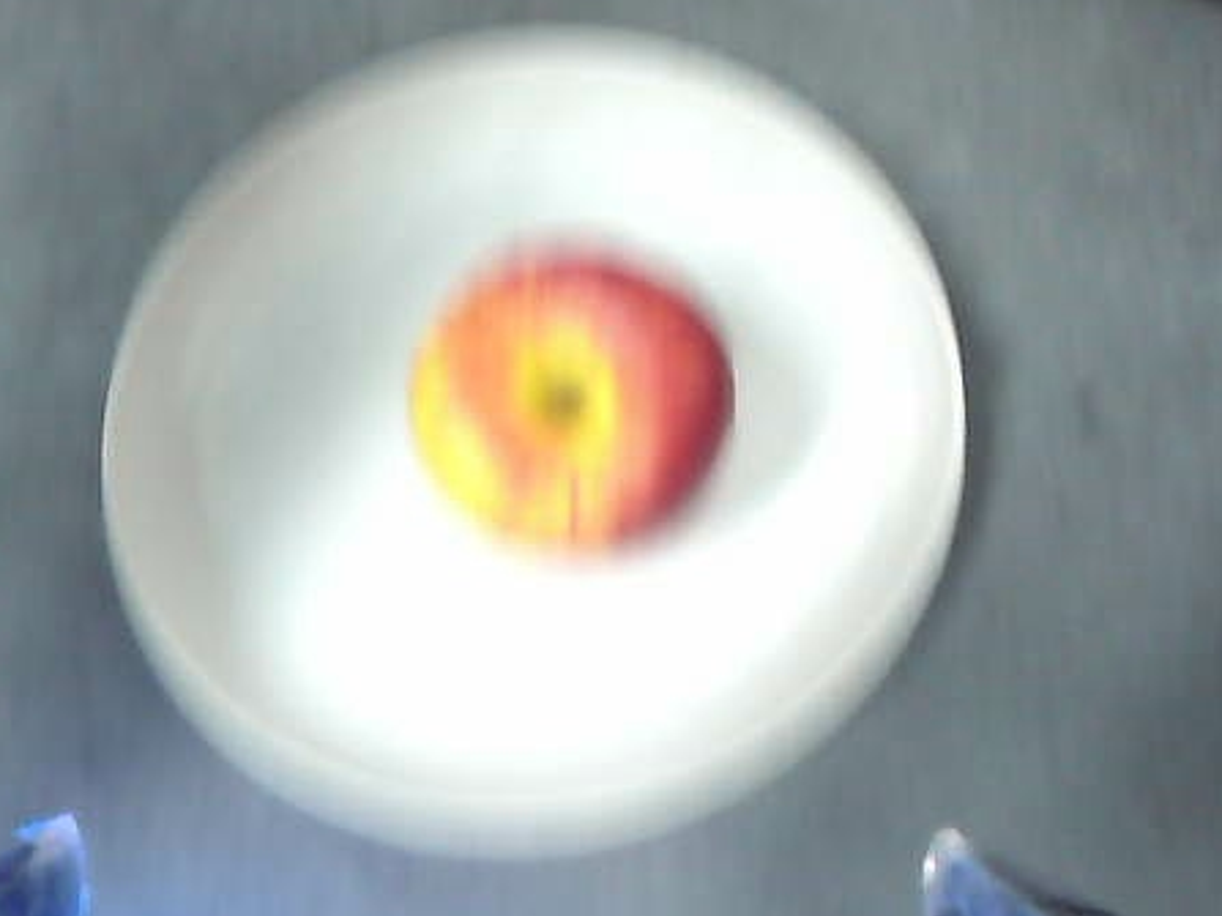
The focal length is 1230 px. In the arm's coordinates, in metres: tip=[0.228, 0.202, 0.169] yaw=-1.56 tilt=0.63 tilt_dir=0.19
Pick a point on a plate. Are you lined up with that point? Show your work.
Plate: at (433, 684)
Going straight down, the gripper lands at: (592, 904)
Offset right in the picture ~ -0.038 m
Offset up in the picture ~ 0.051 m
Picture right, in the arm's axes = (cos(yaw), sin(yaw)) = (cos(-1.56), sin(-1.56)) = (0.011, -1.000)
Picture up, in the arm's axes = (-sin(yaw), cos(yaw)) = (1.000, 0.011)
Move = offset right * picture right + offset up * picture up = -0.038 * (0.011, -1.000) + 0.051 * (1.000, 0.011) = (0.051, 0.039) m
Target = tip + move = (0.228, 0.202) + (0.051, 0.039) = (0.279, 0.241) m
Distance to move = sqrt(0.051**2 + 0.039**2) = 0.064 m
Lined up (within 0.02 m)? 0.064 >= 0.02, so no
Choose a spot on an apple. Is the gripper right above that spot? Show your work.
Apple: at (575, 384)
Going straight down, the gripper lands at: (592, 904)
Offset right in the picture ~ 0.001 m
Offset up in the picture ~ 0.098 m
Picture right, in the arm's axes = (cos(yaw), sin(yaw)) = (cos(-1.56), sin(-1.56)) = (0.011, -1.000)
Picture up, in the arm's axes = (-sin(yaw), cos(yaw)) = (1.000, 0.011)
Move = offset right * picture right + offset up * picture up = 0.001 * (0.011, -1.000) + 0.098 * (1.000, 0.011) = (0.098, 0.000) m
Target = tip + move = (0.228, 0.202) + (0.098, 0.000) = (0.326, 0.202) m
Distance to move = sqrt(0.098**2 + 0.000**2) = 0.098 m
Lined up (within 0.02 m)? 0.098 >= 0.02, so no
